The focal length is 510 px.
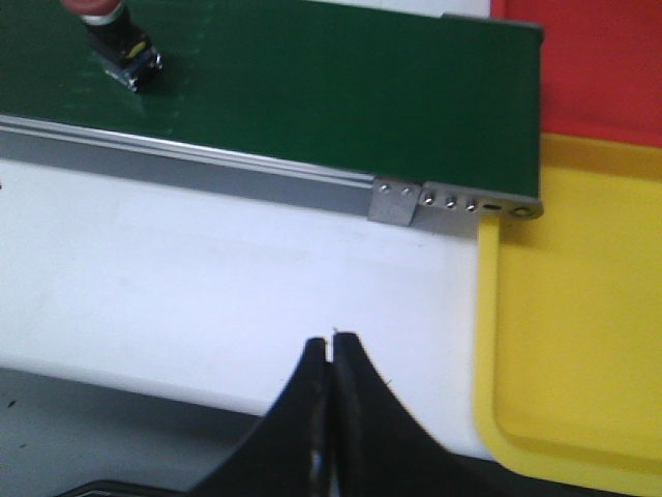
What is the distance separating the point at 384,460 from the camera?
0.07 meters

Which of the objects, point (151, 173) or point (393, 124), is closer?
point (393, 124)

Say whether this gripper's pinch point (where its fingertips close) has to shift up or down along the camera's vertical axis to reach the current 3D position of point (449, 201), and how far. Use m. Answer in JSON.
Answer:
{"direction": "up", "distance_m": 0.056}

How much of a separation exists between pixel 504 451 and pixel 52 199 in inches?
14.82

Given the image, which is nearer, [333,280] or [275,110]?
[275,110]

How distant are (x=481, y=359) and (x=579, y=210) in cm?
15.8

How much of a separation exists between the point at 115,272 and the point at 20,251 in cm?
7.7

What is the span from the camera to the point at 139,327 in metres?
0.37

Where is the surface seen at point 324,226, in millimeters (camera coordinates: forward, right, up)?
(401, -3, 8)

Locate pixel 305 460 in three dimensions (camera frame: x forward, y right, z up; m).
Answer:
(0.068, -0.003, -0.030)

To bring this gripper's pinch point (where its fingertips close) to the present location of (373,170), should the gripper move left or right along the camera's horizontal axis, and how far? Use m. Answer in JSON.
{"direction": "right", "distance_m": 0.028}

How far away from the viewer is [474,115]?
357 millimetres

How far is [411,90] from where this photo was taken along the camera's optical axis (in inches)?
14.41

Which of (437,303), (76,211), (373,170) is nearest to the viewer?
(373,170)

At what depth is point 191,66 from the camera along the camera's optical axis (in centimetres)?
37.4

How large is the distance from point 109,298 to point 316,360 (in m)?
0.32

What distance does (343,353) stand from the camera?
10.1cm

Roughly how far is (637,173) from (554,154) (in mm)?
67

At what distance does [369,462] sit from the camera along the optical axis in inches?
2.64

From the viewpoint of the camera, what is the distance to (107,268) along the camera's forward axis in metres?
0.39

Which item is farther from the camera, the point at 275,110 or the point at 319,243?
the point at 319,243

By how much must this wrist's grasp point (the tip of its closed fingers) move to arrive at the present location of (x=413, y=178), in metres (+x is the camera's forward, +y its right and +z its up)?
(0.222, 0.054, 0.070)

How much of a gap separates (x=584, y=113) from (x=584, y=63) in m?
0.06

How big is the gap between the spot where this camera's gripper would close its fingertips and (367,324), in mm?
256

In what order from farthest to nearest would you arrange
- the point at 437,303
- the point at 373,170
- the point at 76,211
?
the point at 76,211 → the point at 437,303 → the point at 373,170

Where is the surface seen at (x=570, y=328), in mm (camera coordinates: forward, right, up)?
(365, 173, -65)

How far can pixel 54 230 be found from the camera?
399mm
